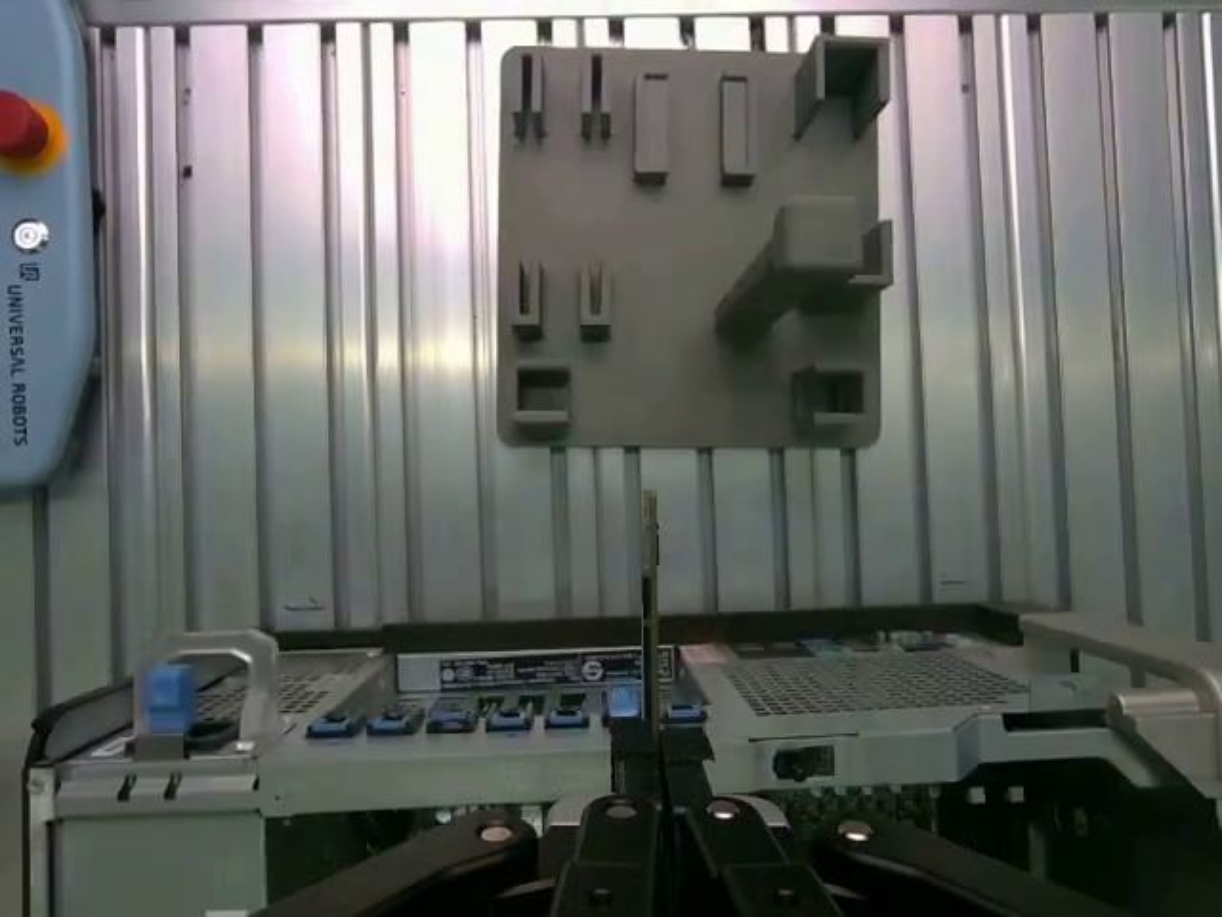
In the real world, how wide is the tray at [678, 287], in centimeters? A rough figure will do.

The span of the tray at [678, 287] from edge to edge is 20 centimeters.

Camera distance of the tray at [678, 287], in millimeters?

The tray at [678, 287] lies at roughly 409 millimeters from the camera.

